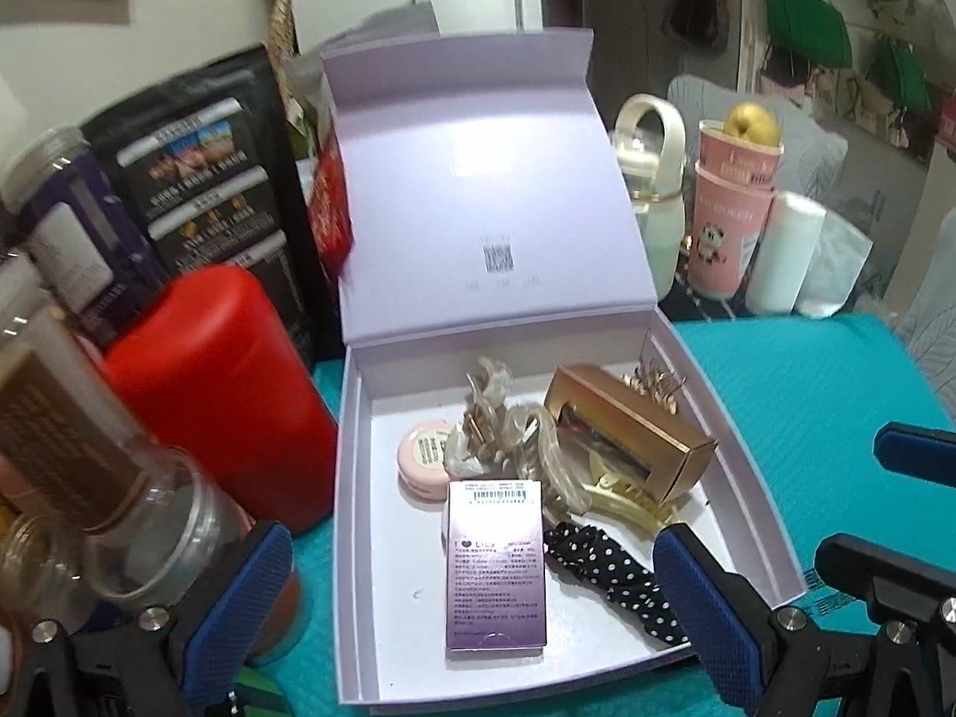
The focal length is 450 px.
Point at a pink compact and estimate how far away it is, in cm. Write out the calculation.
Pixel: (424, 446)
Edges: (421, 498), (427, 422)
Size in the image = sqrt((427 - 421)^2 + (498 - 422)^2) = 76 px
Physical size: about 4.8 cm
Distance = focal length * physical size / size in the image = 450 * 4.8 / 76 = 28.4 cm
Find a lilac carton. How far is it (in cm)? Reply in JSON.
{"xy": [492, 521], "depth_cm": 22.6}
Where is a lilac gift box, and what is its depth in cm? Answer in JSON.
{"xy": [496, 233], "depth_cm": 29.9}
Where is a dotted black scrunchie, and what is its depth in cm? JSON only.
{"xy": [588, 554], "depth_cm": 21.6}
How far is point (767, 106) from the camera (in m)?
0.508
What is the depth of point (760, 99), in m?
0.523
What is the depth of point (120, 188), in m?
0.184
